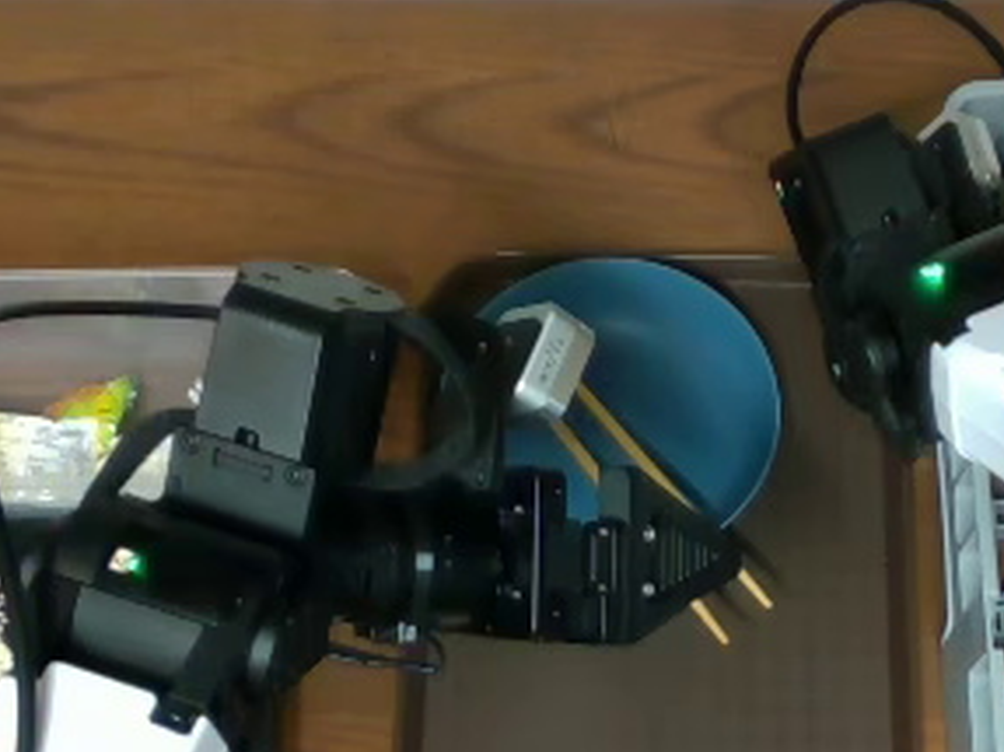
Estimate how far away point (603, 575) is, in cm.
57.8
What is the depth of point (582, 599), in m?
0.589
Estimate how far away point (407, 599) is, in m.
0.579
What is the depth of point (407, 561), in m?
0.572
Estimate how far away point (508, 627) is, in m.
0.592
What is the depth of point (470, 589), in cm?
59.1
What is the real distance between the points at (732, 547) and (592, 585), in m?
0.073
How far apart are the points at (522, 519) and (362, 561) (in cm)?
6.2
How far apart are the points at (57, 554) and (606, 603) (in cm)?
19.1
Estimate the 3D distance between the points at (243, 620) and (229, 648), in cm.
1.0
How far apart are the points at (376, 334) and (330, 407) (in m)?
0.029
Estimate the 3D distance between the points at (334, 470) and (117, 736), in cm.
12.6
